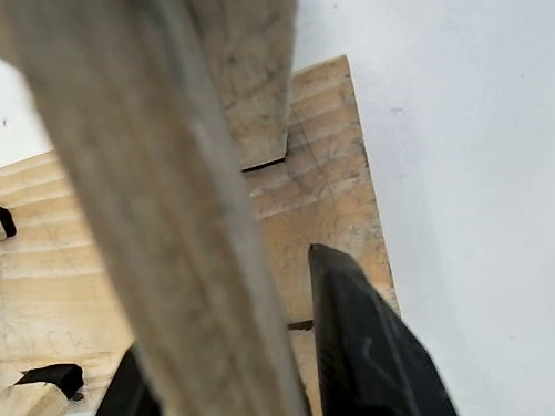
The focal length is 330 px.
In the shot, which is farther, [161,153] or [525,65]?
[525,65]

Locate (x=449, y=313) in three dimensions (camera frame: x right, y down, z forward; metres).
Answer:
(0.081, 0.050, 0.159)

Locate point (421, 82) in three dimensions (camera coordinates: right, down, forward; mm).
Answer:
(61, -53, 146)

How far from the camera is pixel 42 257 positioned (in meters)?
0.147

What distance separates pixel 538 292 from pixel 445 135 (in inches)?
3.32

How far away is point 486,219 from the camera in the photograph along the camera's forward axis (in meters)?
0.152

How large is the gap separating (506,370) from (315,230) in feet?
0.405

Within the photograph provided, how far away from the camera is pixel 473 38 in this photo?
14.2cm

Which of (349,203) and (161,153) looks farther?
(349,203)

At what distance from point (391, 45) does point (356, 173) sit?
0.201ft

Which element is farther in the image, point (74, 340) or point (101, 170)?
point (74, 340)

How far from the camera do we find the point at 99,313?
15.2cm

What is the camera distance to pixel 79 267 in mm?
146

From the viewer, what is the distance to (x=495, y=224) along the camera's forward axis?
0.152 metres

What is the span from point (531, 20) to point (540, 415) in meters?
0.182

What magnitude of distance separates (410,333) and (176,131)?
0.186 ft

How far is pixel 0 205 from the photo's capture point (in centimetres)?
14.7

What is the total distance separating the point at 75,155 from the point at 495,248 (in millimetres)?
168

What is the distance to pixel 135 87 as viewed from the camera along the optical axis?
0.043 m

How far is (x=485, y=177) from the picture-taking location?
0.490ft

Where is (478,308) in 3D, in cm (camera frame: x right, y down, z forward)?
(9.4, 4.7, 15.8)
